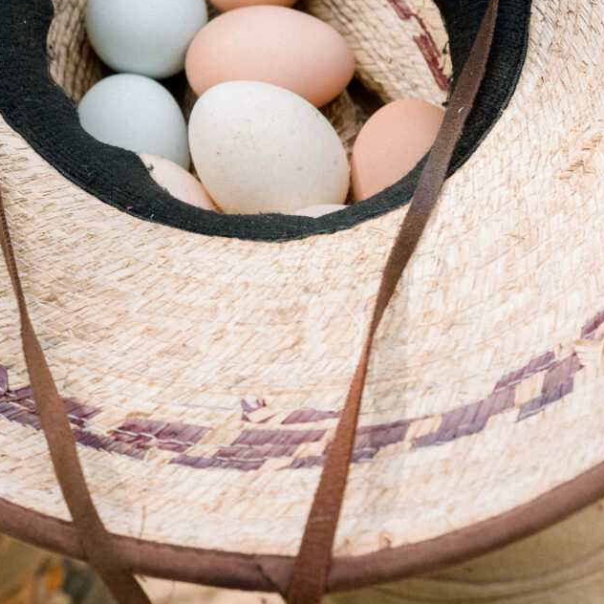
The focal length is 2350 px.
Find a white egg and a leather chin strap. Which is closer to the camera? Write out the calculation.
White egg: pixel (264, 150), depth ~ 83.2 cm
Leather chin strap: pixel (315, 522), depth ~ 67.2 cm
Comparison: 67.2 < 83.2
Closer to the camera: leather chin strap
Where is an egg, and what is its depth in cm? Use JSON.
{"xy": [271, 52], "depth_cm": 88.0}
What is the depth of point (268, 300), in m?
0.730
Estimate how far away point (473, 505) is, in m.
0.680
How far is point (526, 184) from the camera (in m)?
0.734
